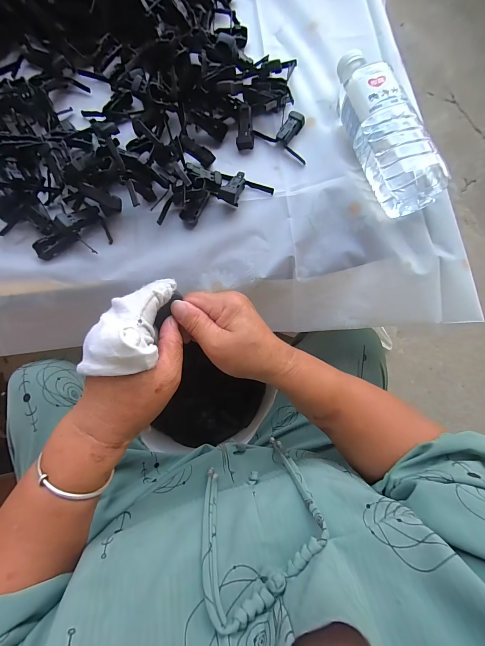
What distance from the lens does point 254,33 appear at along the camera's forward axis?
0.43 meters

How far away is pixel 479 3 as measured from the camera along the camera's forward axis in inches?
48.24

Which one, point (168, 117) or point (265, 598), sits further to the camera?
point (168, 117)

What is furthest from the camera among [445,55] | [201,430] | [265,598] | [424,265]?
[445,55]

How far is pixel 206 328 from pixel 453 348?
0.86 m

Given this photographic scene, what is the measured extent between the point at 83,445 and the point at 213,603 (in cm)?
13.1

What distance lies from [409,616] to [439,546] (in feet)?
0.14

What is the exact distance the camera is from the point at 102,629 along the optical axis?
0.17m

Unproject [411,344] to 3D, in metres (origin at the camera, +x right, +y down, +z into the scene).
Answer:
(0.479, 0.062, 0.848)

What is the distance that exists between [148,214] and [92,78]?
218 millimetres

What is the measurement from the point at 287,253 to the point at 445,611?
30.0 centimetres

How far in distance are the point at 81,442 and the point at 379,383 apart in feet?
1.16

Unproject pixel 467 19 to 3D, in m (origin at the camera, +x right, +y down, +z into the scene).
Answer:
(0.908, -1.225, 1.206)

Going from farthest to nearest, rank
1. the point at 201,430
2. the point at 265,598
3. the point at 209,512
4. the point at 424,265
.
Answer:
the point at 201,430, the point at 424,265, the point at 209,512, the point at 265,598

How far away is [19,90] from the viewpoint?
0.37m

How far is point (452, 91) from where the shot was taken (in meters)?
1.11

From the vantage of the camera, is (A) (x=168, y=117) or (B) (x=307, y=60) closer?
(A) (x=168, y=117)

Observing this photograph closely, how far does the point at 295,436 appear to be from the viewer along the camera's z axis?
0.41 meters

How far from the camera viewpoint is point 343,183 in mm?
348

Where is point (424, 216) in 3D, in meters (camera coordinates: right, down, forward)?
(0.214, -0.125, 0.351)

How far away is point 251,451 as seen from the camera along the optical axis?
358 millimetres

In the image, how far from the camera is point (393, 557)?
0.577 ft

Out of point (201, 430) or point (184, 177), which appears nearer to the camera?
point (184, 177)
